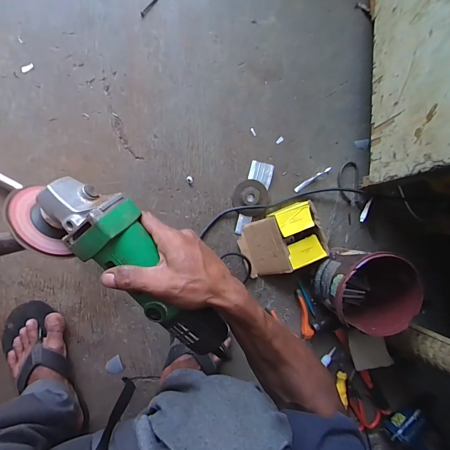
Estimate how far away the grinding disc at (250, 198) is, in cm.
60.9
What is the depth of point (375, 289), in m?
0.50
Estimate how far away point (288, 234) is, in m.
0.57
